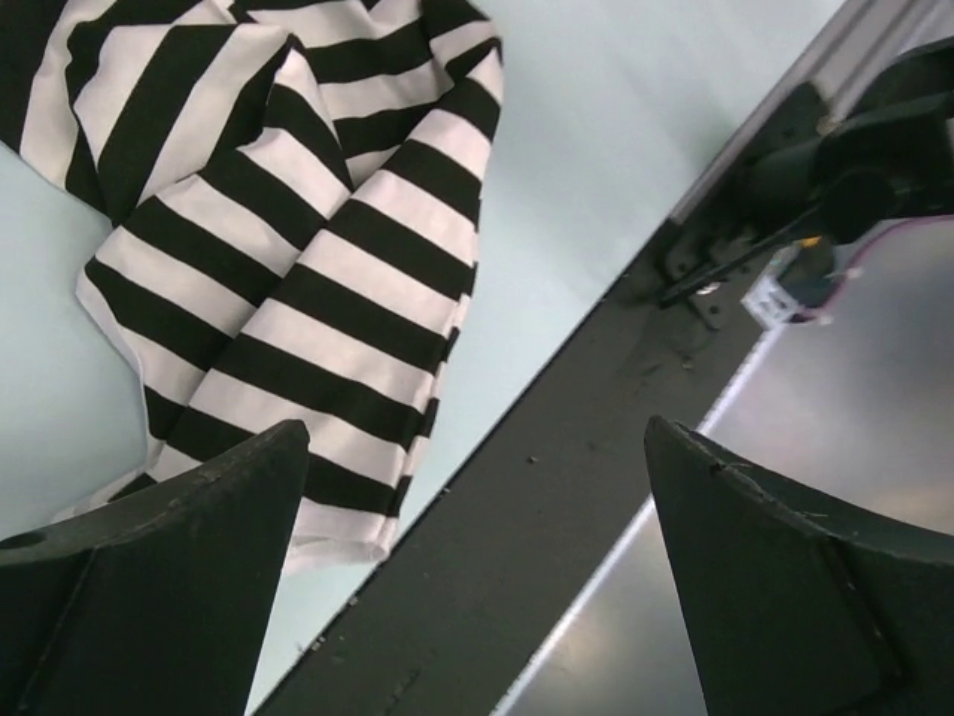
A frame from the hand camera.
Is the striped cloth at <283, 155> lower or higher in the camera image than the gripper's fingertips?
higher
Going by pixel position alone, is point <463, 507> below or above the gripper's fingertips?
below
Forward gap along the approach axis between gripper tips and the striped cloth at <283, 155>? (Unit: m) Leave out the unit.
0.150
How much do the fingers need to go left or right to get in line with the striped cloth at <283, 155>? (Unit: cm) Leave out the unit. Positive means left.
8.4
